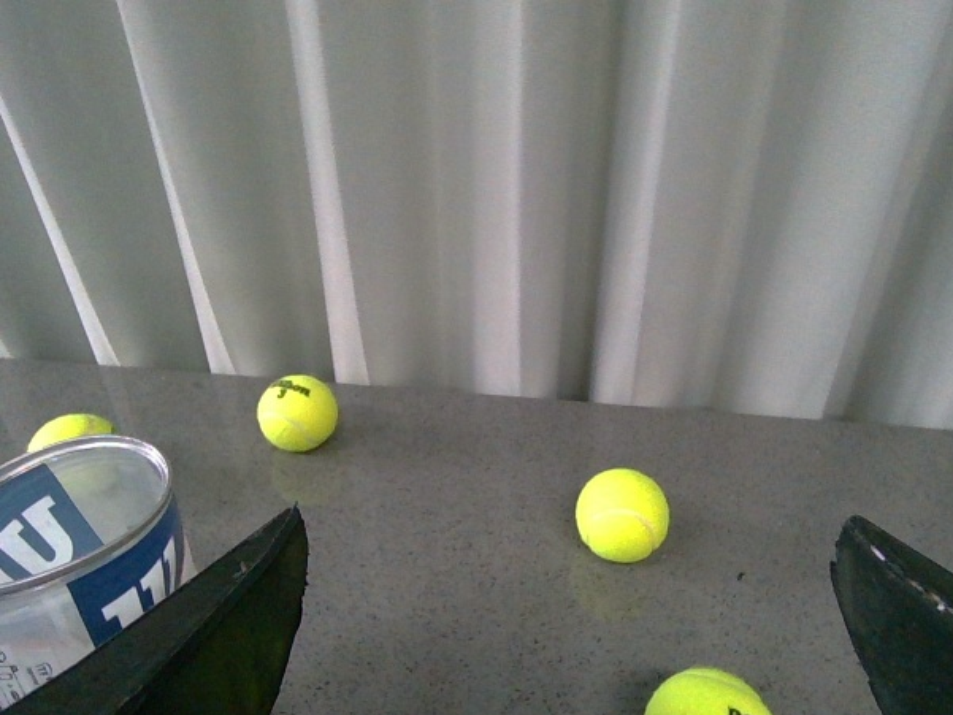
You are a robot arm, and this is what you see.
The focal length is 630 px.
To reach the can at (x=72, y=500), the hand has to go left.
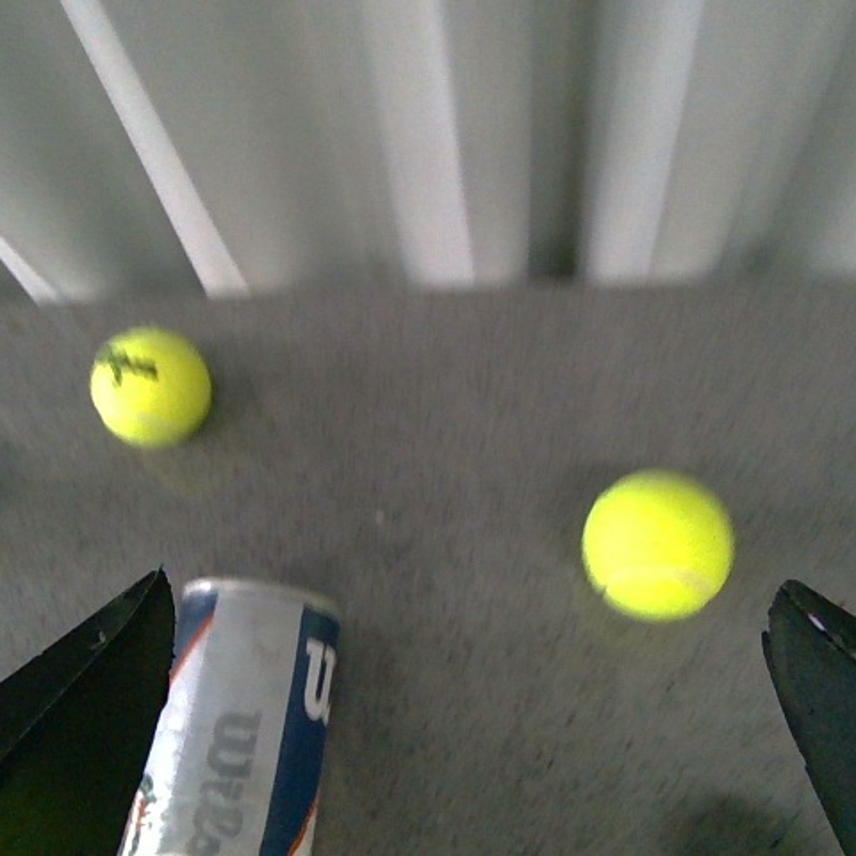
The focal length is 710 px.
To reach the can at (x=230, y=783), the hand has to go left.
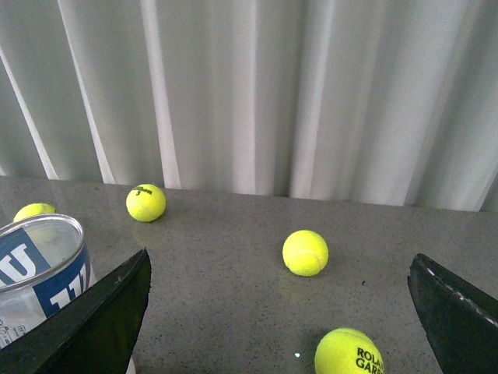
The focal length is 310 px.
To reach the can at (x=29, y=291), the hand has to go left.
